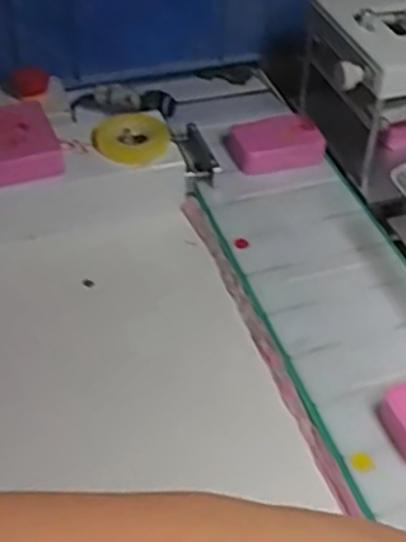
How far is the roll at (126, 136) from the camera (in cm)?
56.0
